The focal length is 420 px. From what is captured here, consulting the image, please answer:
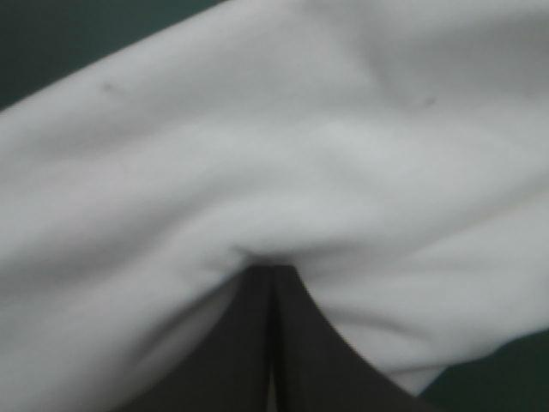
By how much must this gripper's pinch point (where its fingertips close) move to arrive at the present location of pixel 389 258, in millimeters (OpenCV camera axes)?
(32, -10, 2)

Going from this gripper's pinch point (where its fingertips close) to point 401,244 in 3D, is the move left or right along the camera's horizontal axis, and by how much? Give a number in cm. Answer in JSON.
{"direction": "right", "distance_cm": 3.5}

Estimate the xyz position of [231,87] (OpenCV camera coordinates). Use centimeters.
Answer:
(-1.0, -2.5, 11.1)

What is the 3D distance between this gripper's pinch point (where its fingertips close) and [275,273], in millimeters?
13

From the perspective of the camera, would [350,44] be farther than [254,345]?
Yes

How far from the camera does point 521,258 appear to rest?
0.420 feet

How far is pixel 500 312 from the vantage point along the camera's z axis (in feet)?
0.413

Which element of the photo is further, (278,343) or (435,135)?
(435,135)

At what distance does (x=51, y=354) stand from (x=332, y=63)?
106 millimetres

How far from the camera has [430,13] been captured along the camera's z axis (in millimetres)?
116

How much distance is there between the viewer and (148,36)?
0.117 metres

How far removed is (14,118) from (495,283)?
0.139 m

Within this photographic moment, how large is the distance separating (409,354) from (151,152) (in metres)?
0.093

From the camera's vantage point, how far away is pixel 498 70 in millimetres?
122

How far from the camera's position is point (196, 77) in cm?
10.8

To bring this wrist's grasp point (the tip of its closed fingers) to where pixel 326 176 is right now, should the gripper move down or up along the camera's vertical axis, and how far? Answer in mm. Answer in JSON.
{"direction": "up", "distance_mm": 34}

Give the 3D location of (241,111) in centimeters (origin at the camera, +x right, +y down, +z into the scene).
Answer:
(-0.8, -2.0, 11.2)

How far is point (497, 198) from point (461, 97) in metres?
0.031

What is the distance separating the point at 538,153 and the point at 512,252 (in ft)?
0.099

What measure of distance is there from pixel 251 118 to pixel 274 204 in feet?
0.079

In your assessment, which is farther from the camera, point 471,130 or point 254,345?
point 471,130

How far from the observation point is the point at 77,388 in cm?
11.3

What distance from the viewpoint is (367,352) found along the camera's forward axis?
124 mm

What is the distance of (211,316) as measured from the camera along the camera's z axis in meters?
0.119

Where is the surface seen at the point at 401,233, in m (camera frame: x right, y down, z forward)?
(0.036, 0.014, 0.119)
